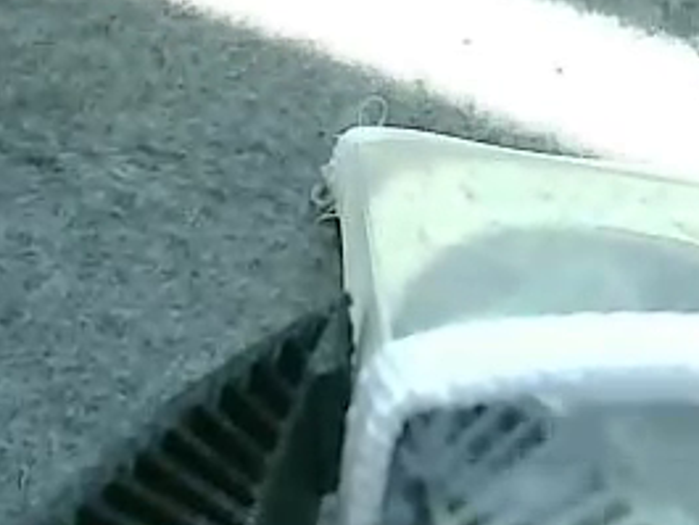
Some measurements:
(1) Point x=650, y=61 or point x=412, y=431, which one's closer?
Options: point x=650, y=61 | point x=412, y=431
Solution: point x=412, y=431
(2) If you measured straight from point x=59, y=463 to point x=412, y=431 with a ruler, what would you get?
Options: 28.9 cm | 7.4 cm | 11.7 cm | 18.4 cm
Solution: 18.4 cm
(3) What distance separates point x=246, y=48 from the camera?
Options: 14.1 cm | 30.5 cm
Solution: 30.5 cm
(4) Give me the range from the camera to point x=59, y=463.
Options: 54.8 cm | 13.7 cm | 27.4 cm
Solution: 27.4 cm
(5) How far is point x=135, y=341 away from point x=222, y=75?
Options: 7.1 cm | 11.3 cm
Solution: 7.1 cm
